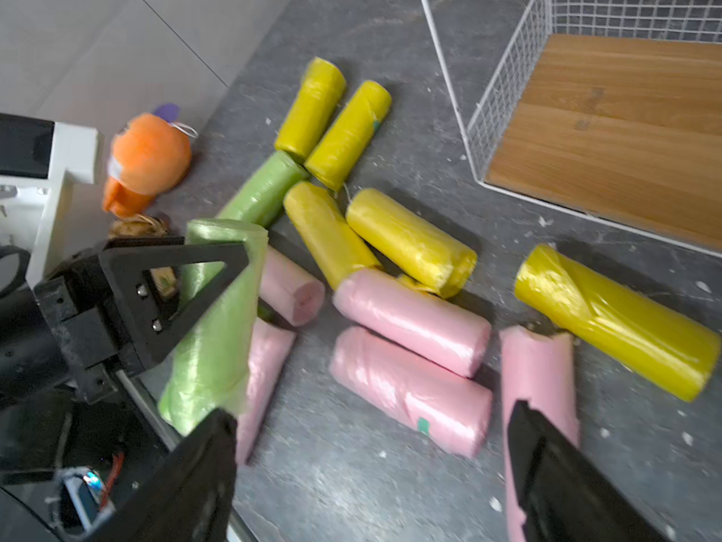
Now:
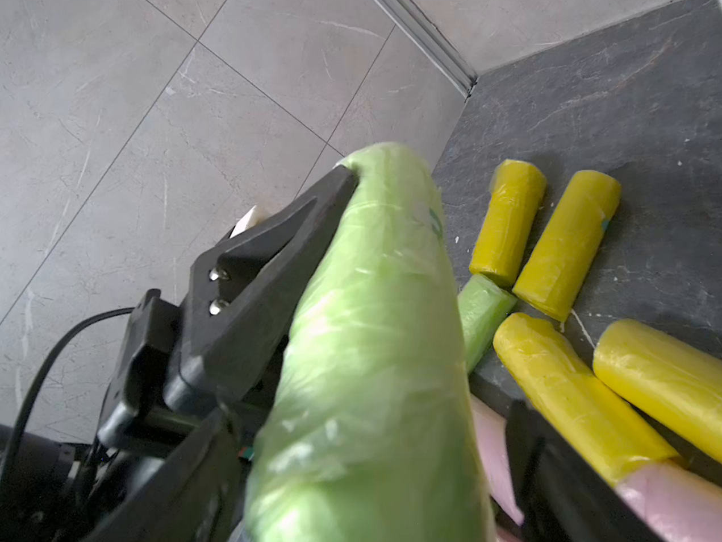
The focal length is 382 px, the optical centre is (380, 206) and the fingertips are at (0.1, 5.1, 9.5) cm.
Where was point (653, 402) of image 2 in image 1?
[372, 235]
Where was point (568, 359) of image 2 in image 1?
[333, 213]
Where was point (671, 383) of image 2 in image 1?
[384, 224]
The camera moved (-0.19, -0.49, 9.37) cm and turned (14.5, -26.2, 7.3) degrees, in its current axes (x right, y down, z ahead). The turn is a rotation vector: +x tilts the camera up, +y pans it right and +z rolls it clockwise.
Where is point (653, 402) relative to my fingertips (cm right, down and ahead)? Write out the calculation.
In image 1: (372, 235)
Lens distortion: small
Without the rotation = (372, 235) rotated by (-14.5, 26.2, -7.3) degrees = (575, 335)
Disparity in x = 575 − 653 = -78 px
Pixels from centre = 575 − 380 = 195 px
Depth = (focal length × move right − pixels from centre × move ahead) / disparity = (382 × (-0.19) − 195 × 9.37) / (-78) = (-72.58 − 1827.15) / (-78) = -1899.73 / (-78) = 24.4 cm
Right of the camera ≈ 17.6 cm
Down from the camera ≈ 11.7 cm
Offset = (right, down, depth) − fingertips = (17.6, 11.7, 24.4) − (0.1, 5.1, 9.5) = (17.5, 6.6, 14.9) cm
Would closing now pinch that exact spot? no
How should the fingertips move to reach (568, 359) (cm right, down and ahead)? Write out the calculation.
In image 1: (333, 213)
Lens distortion: small, but non-square pixels can throw off triangulation
Depth by eye ≈ 30.4 cm
Right of the camera ≈ 15.1 cm
Down from the camera ≈ 11.4 cm
Offset = (right, down, depth) − fingertips = (15.1, 11.4, 30.4) − (0.1, 5.1, 9.5) = (15.0, 6.3, 20.9) cm
Would closing now pinch that exact spot? no
